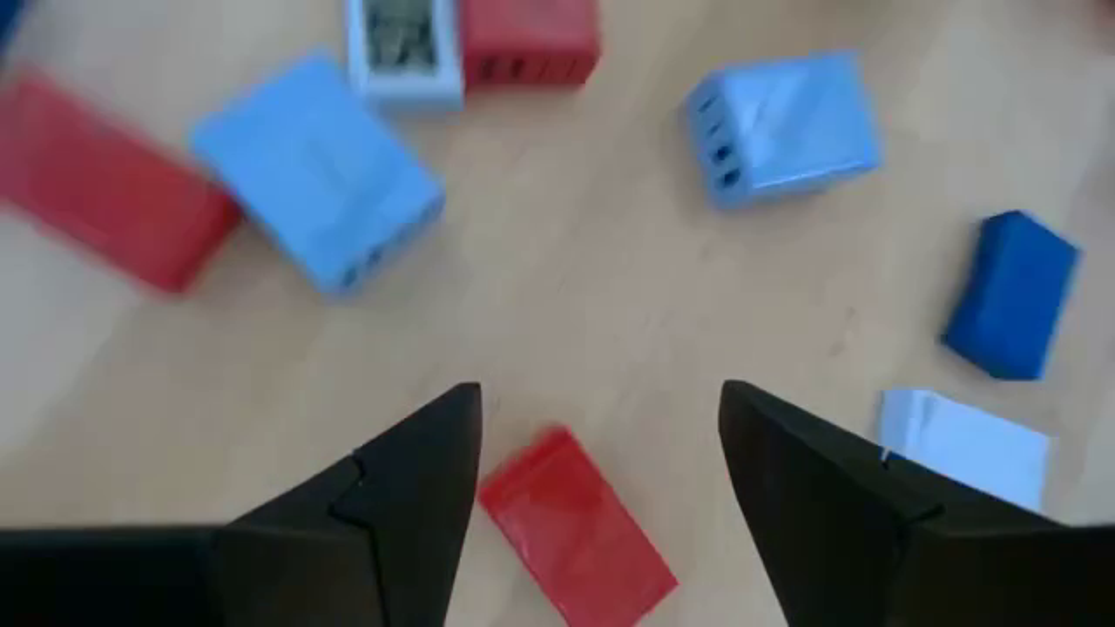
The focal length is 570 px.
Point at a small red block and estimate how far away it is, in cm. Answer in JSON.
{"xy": [575, 519], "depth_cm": 17.2}
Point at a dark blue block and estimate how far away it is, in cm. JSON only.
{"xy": [1009, 291], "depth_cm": 22.1}
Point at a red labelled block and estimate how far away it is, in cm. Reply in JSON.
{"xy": [471, 42], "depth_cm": 17.3}
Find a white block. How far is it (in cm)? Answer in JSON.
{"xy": [964, 446], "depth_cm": 20.9}
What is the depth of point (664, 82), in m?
0.216
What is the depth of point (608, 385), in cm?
19.7
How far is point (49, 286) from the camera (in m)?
0.162
